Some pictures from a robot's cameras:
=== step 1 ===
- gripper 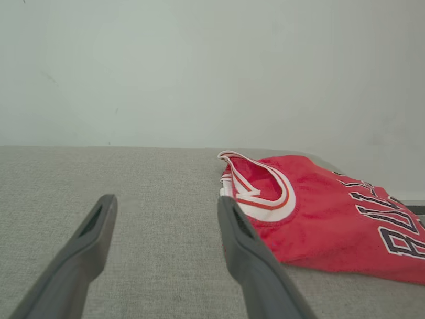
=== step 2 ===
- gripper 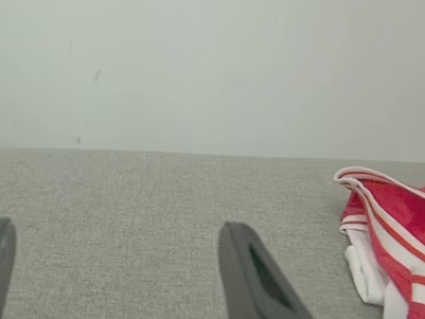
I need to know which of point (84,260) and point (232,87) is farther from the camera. Point (232,87), by depth.
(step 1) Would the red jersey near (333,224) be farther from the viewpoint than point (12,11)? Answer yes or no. No.
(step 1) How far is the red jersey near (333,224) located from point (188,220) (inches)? About 5.4 inches.
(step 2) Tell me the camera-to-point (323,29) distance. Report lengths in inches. Depth: 26.2 inches.
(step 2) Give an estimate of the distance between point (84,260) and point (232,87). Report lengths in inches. ~17.3 inches
